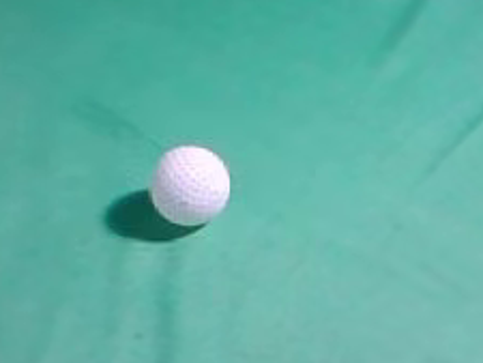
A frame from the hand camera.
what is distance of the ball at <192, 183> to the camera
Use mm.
520 mm
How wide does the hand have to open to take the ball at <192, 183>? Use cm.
3.9 cm
